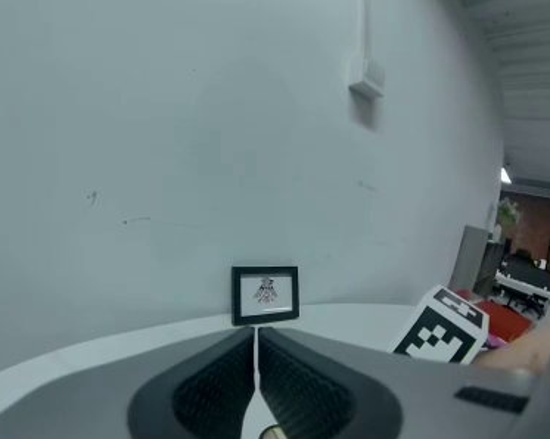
- the spot at column 173, row 364 vs the spot at column 74, row 170 farther: the spot at column 74, row 170
- camera depth of the spot at column 238, row 142: 385 mm
- closer to viewer the spot at column 173, row 153 vs the spot at column 372, row 90: the spot at column 173, row 153
- camera range to the spot at column 174, row 327: 346 mm
- Distance (the spot at column 124, row 130, the spot at column 173, row 153): 88 mm
- depth reading for the spot at column 124, row 130: 289 mm
- the spot at column 74, row 170 / the spot at column 372, row 90 distance: 626 mm
